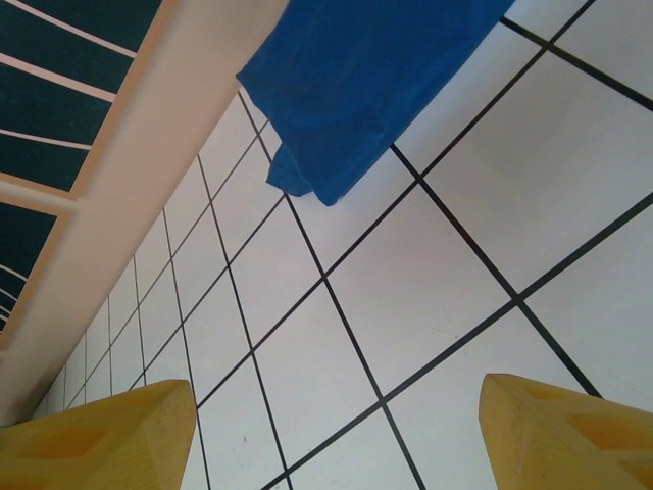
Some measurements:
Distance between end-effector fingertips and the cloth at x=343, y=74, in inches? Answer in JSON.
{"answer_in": 10.9}
